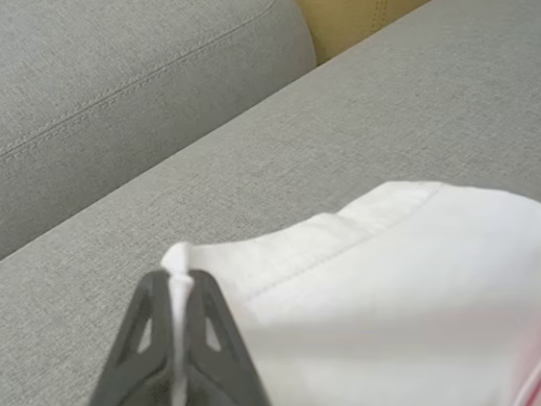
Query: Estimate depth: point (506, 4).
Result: 409 millimeters
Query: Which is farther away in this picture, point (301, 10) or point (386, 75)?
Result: point (301, 10)
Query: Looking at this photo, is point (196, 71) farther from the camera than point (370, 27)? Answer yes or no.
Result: no
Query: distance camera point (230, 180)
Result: 270 millimeters
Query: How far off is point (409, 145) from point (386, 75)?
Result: 81 millimeters
